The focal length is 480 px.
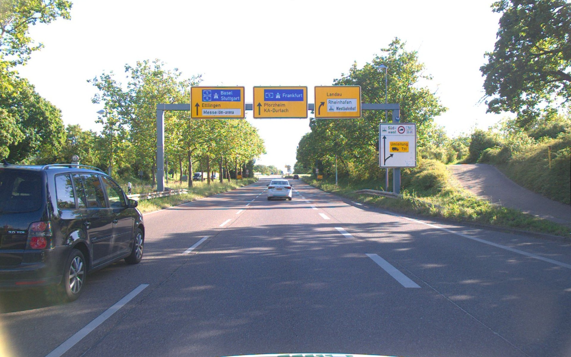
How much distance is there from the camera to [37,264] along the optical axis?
4986 millimetres

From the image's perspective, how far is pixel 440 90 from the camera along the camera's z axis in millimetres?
34338

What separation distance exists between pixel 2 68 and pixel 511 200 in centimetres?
1955

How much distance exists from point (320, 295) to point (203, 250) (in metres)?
4.49

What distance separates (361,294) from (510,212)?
11.9m

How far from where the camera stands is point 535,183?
21.7 meters

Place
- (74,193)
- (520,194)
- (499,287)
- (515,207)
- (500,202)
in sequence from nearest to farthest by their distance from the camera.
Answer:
(74,193) → (499,287) → (515,207) → (500,202) → (520,194)

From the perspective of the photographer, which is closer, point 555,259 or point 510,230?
point 555,259

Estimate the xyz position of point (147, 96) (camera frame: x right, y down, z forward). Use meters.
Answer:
(-10.43, -5.49, 35.11)

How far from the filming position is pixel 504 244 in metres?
12.2

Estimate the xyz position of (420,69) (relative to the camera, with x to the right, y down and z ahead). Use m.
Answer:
(9.15, -7.07, 33.59)

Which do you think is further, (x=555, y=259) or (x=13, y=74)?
(x=13, y=74)

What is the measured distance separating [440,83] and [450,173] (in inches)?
302

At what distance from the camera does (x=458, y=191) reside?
22.9 metres

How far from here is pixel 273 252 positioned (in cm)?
1039

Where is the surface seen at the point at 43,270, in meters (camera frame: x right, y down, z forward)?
(-2.68, 0.98, 5.20)

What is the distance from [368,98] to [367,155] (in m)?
12.1

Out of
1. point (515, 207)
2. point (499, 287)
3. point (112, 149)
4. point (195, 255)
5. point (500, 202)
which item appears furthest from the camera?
point (112, 149)

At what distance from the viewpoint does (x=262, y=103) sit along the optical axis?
30622 mm

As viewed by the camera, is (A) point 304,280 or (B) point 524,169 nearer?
(A) point 304,280

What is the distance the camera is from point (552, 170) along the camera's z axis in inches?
815

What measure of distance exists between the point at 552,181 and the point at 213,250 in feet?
52.5

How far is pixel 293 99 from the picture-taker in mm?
30686
